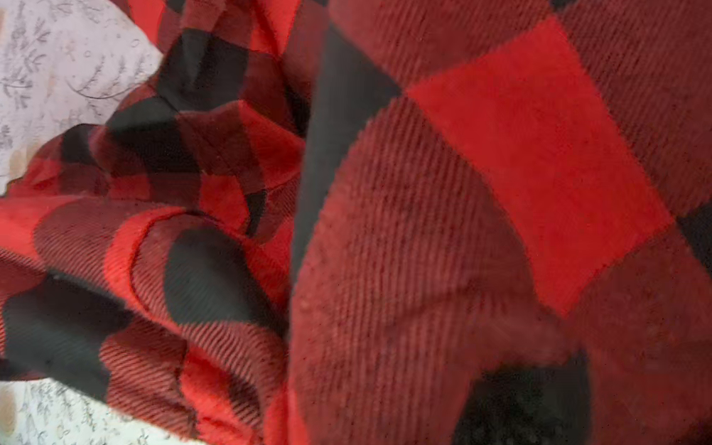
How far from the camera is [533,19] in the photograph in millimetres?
85

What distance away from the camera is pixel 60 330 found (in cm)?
14.8

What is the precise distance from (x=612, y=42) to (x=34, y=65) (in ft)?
1.588

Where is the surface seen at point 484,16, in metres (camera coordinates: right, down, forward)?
(0.023, -0.034, 0.083)

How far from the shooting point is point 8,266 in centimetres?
16.2

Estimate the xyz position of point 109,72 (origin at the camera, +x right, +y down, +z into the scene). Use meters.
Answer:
(-0.183, -0.105, 0.345)

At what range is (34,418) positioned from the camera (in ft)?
1.268

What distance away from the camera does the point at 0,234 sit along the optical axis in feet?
0.533

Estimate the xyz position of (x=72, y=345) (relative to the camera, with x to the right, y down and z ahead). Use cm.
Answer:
(-8.7, 3.5, 14.7)

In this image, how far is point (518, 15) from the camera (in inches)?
3.34

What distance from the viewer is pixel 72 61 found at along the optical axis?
1.237ft

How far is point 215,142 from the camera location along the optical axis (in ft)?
0.750

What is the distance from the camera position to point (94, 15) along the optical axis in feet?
1.182

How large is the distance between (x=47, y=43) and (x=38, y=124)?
0.218 ft
